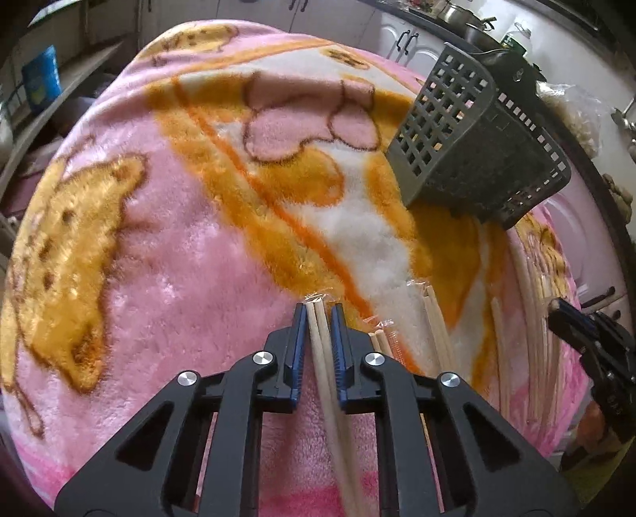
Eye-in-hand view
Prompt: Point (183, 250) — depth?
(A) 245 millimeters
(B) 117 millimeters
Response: (B) 117 millimeters

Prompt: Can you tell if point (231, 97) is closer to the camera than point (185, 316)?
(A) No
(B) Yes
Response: (A) No

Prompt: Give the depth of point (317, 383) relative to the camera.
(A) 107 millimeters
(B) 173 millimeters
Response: (A) 107 millimeters

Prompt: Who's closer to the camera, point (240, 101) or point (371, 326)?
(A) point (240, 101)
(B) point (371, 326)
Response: (B) point (371, 326)

